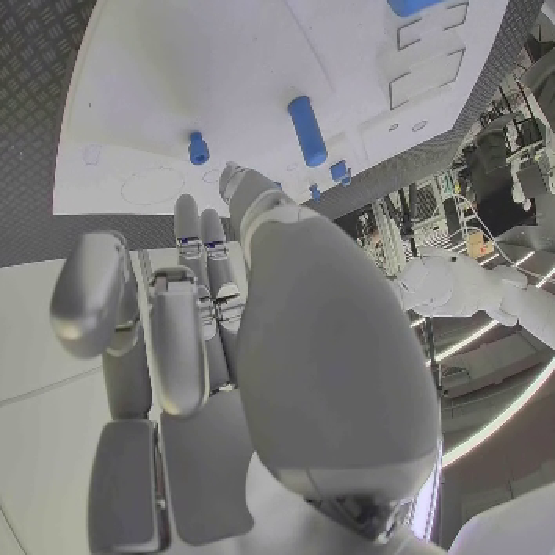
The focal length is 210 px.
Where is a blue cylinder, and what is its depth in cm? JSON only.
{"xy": [300, 110], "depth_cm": 12.6}
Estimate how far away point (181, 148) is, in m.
0.137
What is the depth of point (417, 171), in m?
0.458
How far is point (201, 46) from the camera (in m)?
0.075
